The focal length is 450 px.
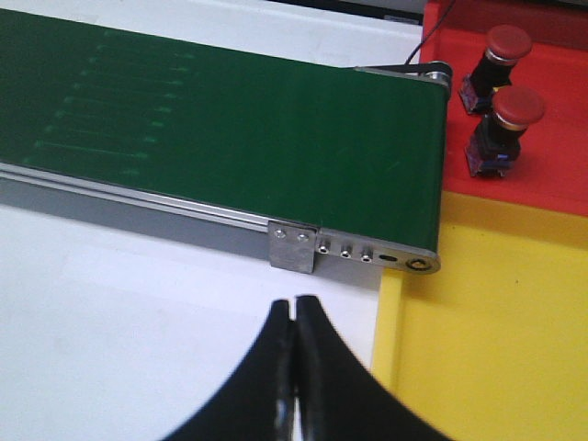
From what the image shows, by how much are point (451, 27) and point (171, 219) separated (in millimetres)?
365

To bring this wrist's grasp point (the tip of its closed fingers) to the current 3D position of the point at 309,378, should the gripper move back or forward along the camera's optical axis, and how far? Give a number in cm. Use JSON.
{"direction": "back", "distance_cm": 3.7}

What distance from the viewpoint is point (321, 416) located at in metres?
0.066

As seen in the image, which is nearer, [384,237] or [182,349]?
[384,237]

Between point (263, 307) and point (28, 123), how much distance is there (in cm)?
21.9

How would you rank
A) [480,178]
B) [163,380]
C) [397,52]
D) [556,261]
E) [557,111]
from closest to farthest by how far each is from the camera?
[163,380]
[556,261]
[480,178]
[557,111]
[397,52]

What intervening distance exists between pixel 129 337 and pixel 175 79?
7.83 inches

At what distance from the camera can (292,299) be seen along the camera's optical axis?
13.50 inches

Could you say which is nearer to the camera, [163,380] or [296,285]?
[163,380]

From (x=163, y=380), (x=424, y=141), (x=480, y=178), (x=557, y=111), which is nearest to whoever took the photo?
(x=163, y=380)

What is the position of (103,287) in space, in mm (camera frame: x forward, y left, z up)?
(345, 142, -58)

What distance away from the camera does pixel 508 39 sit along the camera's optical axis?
382mm

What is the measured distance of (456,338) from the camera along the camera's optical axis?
32.7 cm

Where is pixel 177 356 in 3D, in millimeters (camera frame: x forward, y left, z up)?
(320, 80, -103)

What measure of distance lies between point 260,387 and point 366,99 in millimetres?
307

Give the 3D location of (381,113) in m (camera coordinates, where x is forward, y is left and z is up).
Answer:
(0.345, -0.069, 0.074)

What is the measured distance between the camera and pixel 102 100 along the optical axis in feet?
1.138

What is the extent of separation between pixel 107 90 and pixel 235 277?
175mm

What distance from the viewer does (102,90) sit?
1.154ft

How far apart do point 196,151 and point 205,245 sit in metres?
0.081

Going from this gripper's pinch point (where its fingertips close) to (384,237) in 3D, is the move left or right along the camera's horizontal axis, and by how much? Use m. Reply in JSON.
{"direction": "right", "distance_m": 0.057}

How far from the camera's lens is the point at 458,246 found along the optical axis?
364mm

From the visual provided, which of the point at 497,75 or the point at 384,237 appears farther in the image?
the point at 497,75

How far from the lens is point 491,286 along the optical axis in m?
0.347

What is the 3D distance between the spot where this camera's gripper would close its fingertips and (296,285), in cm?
23.4

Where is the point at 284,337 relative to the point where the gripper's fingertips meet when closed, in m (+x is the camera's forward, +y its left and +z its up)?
(-0.025, 0.004, 0.006)

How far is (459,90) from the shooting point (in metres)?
0.449
